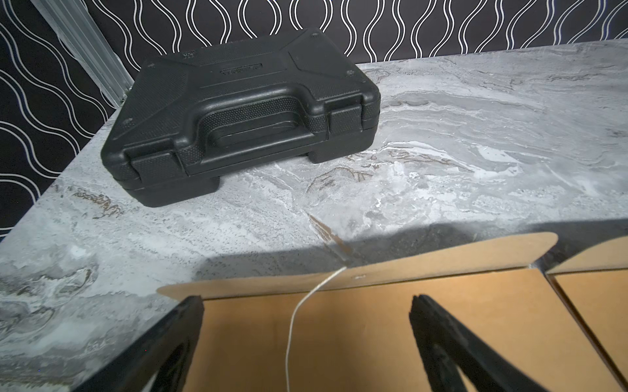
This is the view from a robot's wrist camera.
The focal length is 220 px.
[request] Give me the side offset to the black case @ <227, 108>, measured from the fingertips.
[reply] Estimate: 7.2 centimetres left.
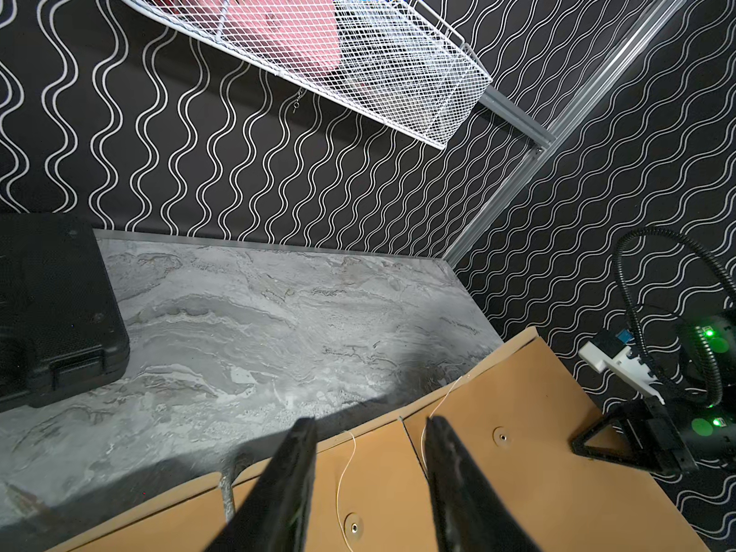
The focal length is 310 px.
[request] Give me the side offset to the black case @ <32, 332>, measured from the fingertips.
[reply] Estimate: 28.7 centimetres left.
